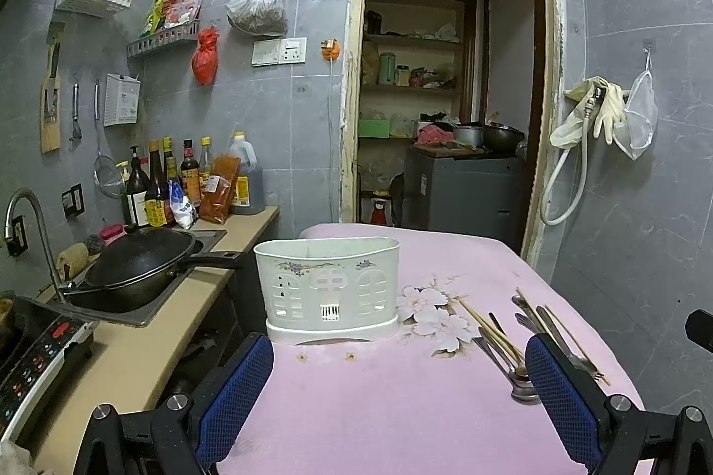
If the robot grabbed the black wok when it meant to grab the doorway, did it err to the left or right?
a. right
b. left

b. left

To move the black wok farther from the middle of the picture, which way would it have to go, left or right?
a. right
b. left

b. left

If an editor dragged the two together until they overlapped, respecting occlusion by depth, which of the black wok or the doorway would stay fully visible?
a. the doorway
b. the black wok

b. the black wok

